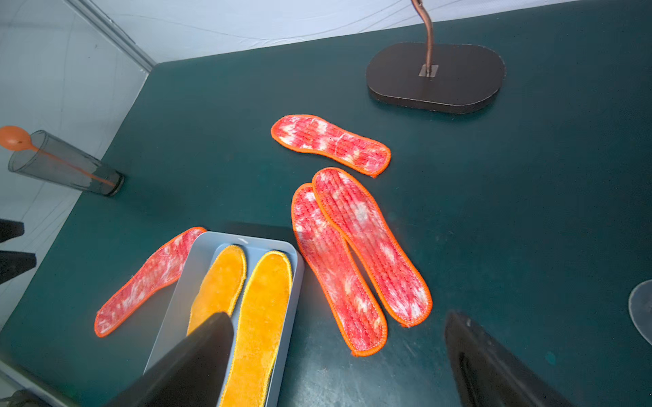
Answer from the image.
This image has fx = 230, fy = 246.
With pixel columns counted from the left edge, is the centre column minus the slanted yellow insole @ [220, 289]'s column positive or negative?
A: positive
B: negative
A
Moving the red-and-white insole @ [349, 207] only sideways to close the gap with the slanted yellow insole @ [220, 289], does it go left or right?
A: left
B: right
A
